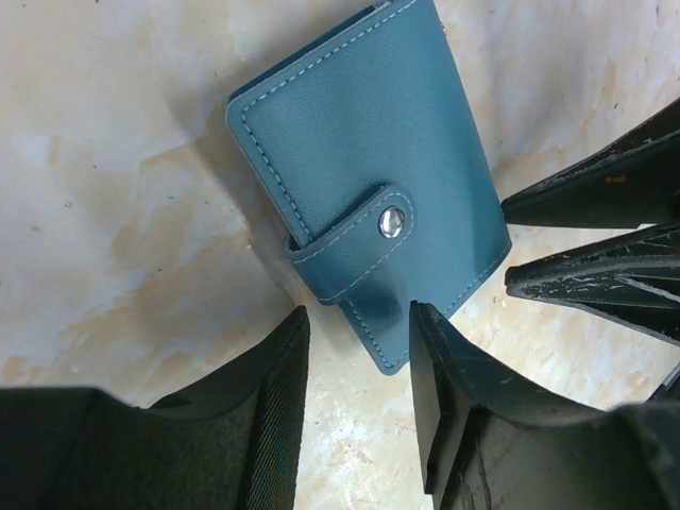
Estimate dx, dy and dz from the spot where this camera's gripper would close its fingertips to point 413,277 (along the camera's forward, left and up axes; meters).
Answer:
(0.004, -0.016, 0.012)

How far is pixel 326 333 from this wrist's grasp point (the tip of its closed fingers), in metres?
0.02

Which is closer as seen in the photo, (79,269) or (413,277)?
(79,269)

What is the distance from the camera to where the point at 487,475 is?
0.199ft

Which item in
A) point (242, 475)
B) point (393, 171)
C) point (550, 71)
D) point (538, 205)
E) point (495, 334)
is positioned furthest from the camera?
point (495, 334)

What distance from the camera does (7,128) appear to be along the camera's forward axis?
0.10 metres

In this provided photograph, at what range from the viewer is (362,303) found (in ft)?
0.47

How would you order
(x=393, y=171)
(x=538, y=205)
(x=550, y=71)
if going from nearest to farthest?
(x=393, y=171), (x=538, y=205), (x=550, y=71)

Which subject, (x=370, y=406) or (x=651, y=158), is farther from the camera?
(x=370, y=406)

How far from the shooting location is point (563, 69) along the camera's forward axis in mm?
206

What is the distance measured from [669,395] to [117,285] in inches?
18.21

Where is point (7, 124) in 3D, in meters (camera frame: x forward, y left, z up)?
(0.101, 0.071, 0.028)

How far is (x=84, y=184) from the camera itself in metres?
0.11

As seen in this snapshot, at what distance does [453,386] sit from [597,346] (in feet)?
0.86

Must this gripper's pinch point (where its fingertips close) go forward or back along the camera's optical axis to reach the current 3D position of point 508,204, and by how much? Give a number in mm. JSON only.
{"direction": "forward", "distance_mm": 33}

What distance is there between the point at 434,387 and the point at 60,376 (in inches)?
3.64

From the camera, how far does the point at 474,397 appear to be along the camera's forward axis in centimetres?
7.5

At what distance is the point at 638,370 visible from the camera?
0.35m

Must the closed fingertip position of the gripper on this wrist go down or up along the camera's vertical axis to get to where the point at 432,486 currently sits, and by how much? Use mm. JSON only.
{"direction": "down", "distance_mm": 36}

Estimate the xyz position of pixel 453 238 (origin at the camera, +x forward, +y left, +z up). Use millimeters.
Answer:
(158, -40, 6)

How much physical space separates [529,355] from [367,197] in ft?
0.54

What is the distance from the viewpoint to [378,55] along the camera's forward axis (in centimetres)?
12.6

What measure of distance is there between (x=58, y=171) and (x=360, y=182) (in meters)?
0.07

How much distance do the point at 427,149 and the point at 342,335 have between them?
2.84 inches

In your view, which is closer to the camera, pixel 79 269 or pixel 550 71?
pixel 79 269

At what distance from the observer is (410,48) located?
13.0cm

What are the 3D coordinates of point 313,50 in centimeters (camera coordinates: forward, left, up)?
(11.8, 0.6, 5.2)
